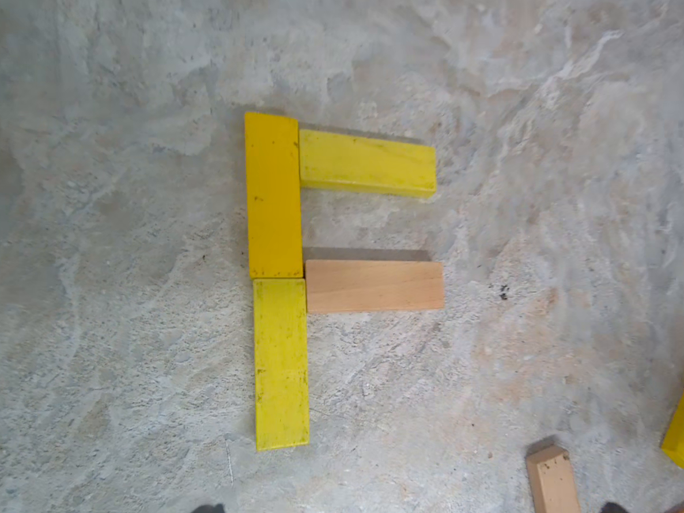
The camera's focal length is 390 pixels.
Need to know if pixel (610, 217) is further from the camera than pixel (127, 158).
Yes
